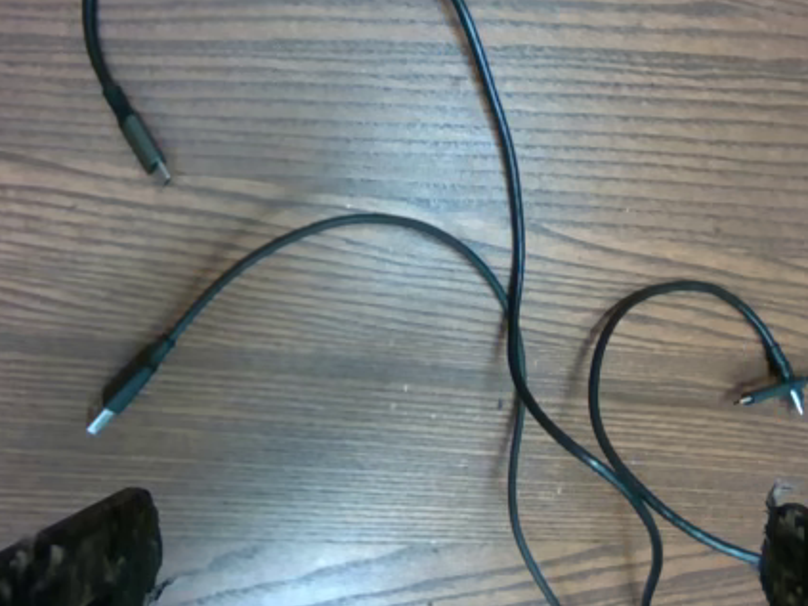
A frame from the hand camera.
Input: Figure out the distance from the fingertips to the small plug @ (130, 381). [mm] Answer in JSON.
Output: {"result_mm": 213}
